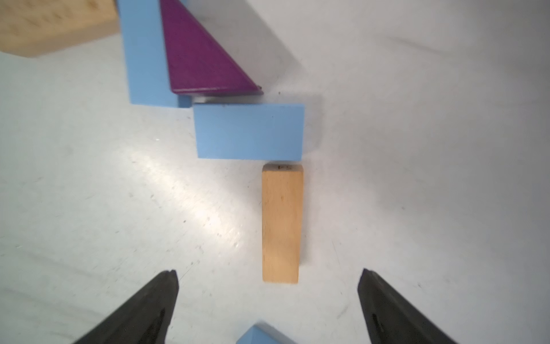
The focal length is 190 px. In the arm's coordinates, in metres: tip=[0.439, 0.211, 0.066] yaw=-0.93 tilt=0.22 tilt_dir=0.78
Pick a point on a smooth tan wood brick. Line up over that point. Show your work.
Smooth tan wood brick: at (281, 223)
Going straight down, the gripper lands at: (272, 248)
Error right in the image: about 0.006 m
Error up in the image: about 0.016 m
Image right, in the arm's axes = (cos(yaw), sin(yaw)) = (cos(-0.93), sin(-0.93)) = (0.598, -0.802)
Image up, in the arm's axes = (-sin(yaw), cos(yaw)) = (0.802, 0.598)
Move = error right * image right + error up * image up = 0.006 * (0.598, -0.802) + 0.016 * (0.802, 0.598) = (0.016, 0.005) m
New position = tip + move = (0.439, 0.211) + (0.016, 0.005) = (0.455, 0.216) m
Length of the move = sqrt(0.016^2 + 0.005^2) = 0.017 m
Lined up already (within 0.02 m)? 0.017 < 0.02, so yes
